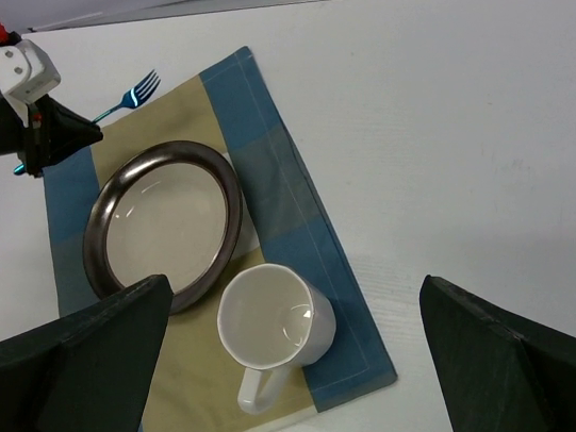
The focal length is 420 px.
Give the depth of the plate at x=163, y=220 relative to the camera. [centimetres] 52.3 cm
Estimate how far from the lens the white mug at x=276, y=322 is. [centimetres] 40.9 cm
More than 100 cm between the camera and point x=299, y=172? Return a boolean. false
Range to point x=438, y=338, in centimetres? 12.7 cm
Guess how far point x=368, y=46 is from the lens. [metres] 0.521 m
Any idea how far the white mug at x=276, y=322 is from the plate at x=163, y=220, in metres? 0.208 m
